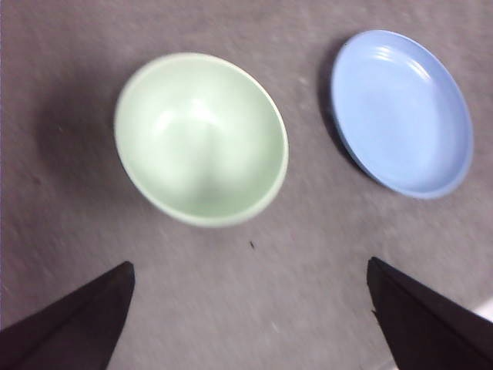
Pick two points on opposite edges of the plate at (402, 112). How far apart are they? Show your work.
True span ~ 20.6 cm
Edge pixels: (352, 38), (448, 192)
Span in the image = sqrt((448 - 352)**2 + (192 - 38)**2) = 181 px
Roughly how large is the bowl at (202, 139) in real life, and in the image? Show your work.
True span ~ 14.2 cm
Edge pixels: (142, 66), (259, 212)
Span in the image = sqrt((259 - 142)**2 + (212 - 66)**2) = 187 px
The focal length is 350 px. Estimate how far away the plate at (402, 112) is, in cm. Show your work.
Depth = focal length * true span / span in the image = 350 * 20.6 / 181 = 39.8 cm
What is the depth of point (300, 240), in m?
0.343
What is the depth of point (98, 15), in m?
0.320
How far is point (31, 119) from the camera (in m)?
0.280
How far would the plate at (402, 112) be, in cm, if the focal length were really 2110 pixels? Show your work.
Depth = focal length * true span / span in the image = 2110 * 20.6 / 181 = 240.1 cm
